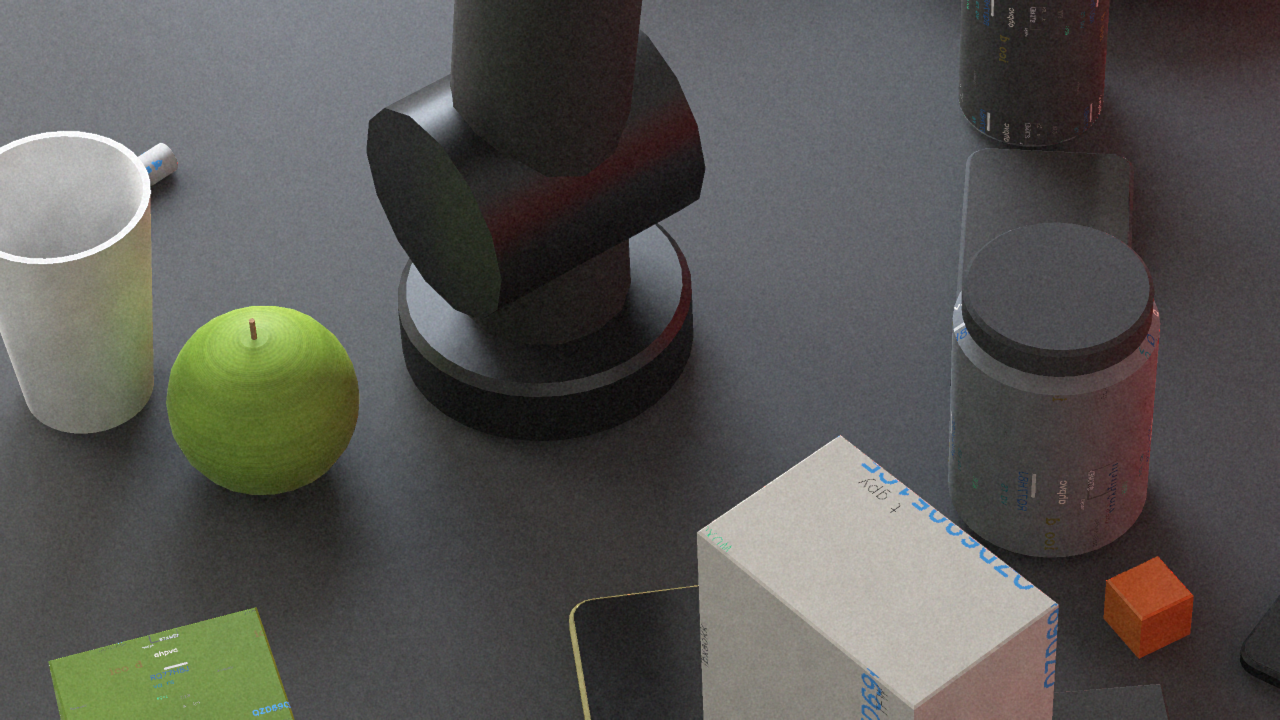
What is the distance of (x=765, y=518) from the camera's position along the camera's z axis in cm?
130.0

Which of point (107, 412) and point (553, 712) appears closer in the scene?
point (553, 712)

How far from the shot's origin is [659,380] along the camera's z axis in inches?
68.86

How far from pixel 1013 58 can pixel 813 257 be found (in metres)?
0.125

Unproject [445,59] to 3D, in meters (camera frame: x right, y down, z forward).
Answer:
(-0.091, -0.140, 1.921)

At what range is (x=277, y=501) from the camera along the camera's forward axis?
1.729m

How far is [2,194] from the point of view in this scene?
5.672 ft

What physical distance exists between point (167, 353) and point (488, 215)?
0.210 m

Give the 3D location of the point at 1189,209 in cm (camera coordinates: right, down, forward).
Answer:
(24.5, -6.7, 183.3)

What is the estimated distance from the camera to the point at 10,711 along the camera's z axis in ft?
5.424

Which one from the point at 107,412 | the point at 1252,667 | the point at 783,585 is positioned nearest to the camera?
the point at 783,585

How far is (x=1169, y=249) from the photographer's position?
5.958 ft

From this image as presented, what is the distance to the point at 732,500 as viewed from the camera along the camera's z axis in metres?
1.720

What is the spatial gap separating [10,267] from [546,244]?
0.219 meters

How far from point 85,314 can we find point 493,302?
170 millimetres

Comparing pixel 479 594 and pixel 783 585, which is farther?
pixel 479 594

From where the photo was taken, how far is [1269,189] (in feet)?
6.039
